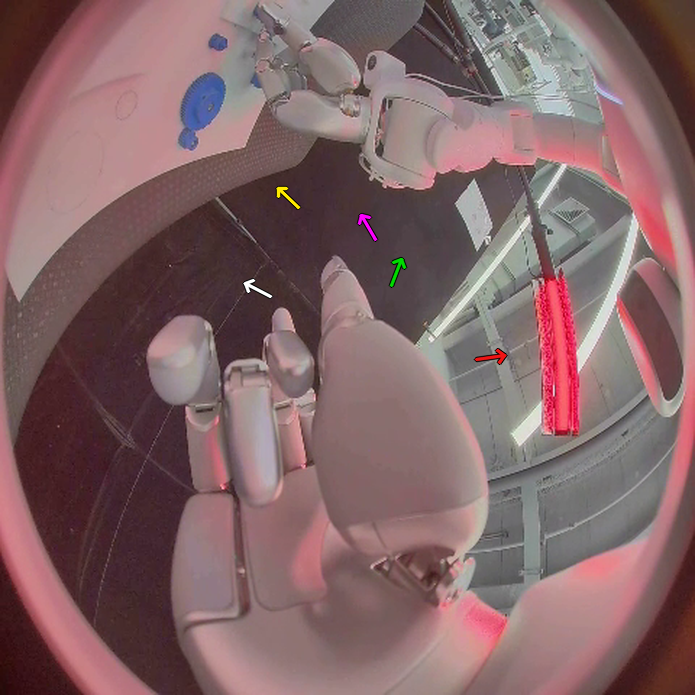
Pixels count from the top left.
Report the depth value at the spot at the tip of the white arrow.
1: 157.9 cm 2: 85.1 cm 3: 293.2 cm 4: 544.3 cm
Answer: 2
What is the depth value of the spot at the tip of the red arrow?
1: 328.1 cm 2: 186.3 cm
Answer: 2
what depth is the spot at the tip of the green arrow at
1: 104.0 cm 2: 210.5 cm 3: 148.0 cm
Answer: 1
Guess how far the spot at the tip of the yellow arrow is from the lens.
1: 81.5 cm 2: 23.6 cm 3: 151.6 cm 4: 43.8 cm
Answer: 1
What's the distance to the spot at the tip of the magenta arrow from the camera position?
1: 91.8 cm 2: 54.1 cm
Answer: 1
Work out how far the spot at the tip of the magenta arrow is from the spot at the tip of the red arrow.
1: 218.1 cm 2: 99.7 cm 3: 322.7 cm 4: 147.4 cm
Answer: 1
